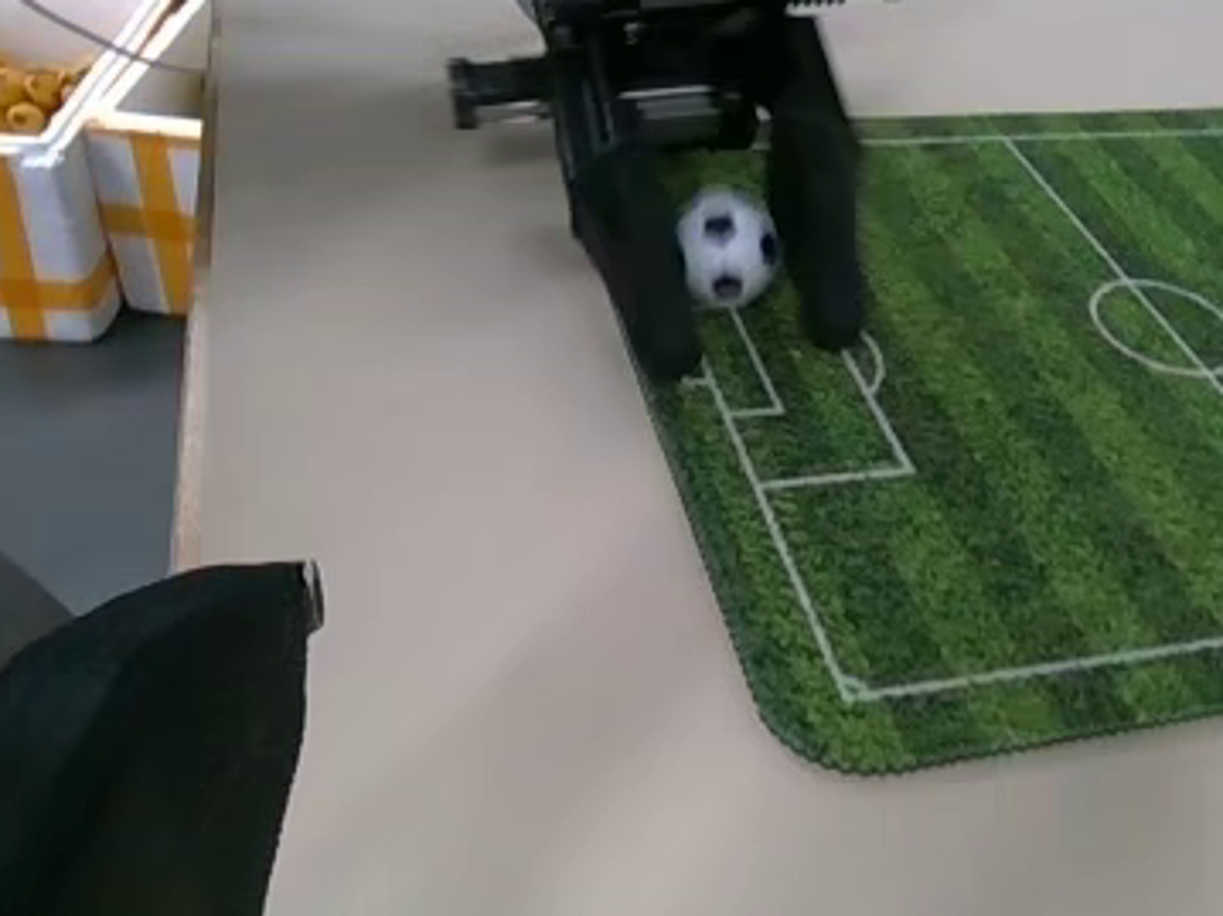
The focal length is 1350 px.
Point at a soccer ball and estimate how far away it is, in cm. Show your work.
Position in the image: (727, 240)
Edges: (729, 188), (729, 308)
Apparent size = 308 - 188 = 120 px
Real size ≈ 2.4 cm
Depth = focal length * real size / apparent size = 1350 * 2.4 / 120 = 27.0 cm
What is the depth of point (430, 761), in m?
0.186
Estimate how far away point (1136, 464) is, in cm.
24.9
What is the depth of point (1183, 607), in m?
0.221
